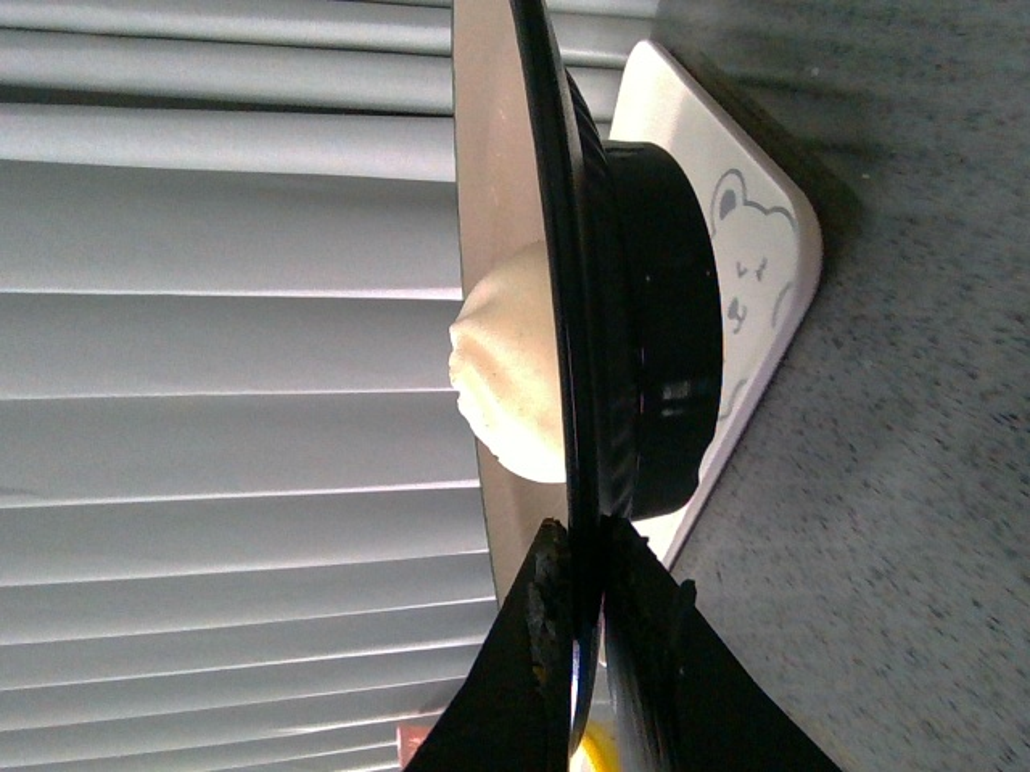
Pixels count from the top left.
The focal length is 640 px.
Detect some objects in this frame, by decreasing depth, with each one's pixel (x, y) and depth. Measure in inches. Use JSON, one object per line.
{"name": "white kitchen scale", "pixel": [766, 240], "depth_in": 10.7}
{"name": "beige scalloped object", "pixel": [504, 359], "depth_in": 6.4}

